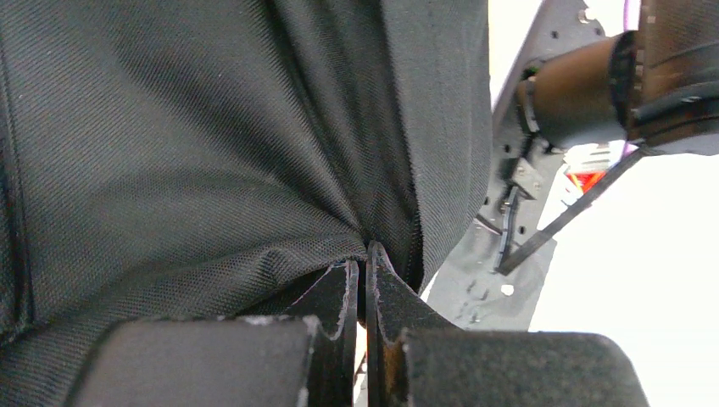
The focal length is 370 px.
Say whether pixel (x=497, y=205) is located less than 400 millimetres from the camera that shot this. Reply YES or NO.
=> YES
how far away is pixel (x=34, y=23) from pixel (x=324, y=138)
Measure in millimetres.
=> 106 millimetres
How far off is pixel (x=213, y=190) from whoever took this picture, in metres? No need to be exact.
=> 0.15 metres
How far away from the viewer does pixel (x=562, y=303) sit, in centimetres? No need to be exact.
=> 28 centimetres
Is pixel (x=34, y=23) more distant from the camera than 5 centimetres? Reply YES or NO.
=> YES
